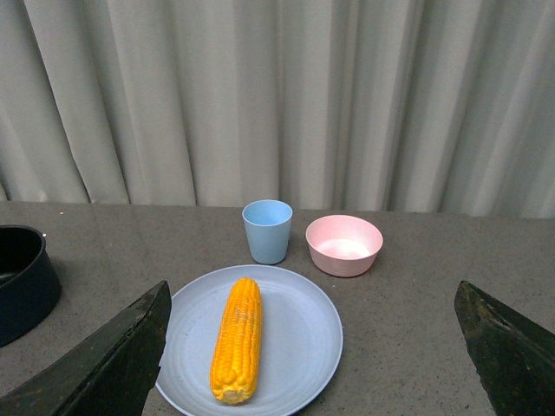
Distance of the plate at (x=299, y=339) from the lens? Roughly 42.3 cm
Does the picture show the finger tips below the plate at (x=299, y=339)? No
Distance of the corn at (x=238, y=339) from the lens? Roughly 36.5 cm
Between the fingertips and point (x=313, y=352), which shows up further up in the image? The fingertips
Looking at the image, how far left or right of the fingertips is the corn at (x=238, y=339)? Left by 5.0 cm
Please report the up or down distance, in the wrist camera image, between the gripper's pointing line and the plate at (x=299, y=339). Down by 27.7 cm
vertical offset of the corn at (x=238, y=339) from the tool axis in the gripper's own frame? Down by 23.0 cm
